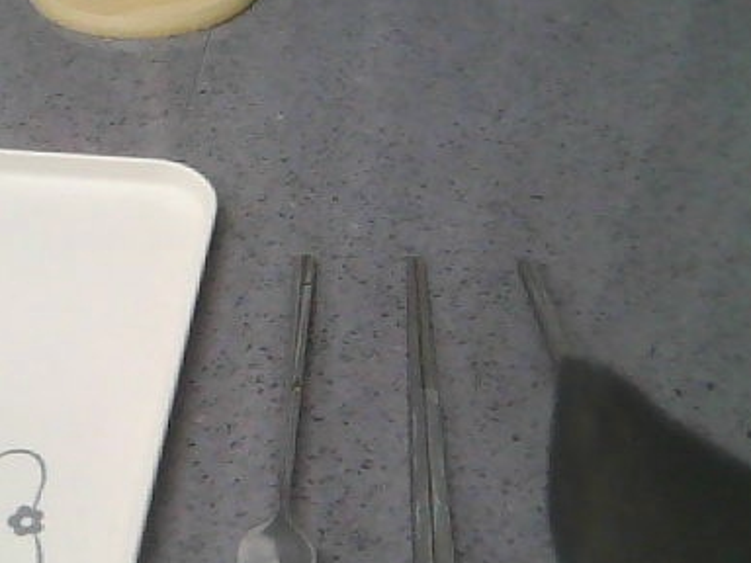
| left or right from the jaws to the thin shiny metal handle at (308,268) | right |
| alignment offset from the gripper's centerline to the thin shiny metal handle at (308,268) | right: 23 millimeters, down: 101 millimeters |
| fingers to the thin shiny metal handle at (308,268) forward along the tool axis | 273 millimeters |
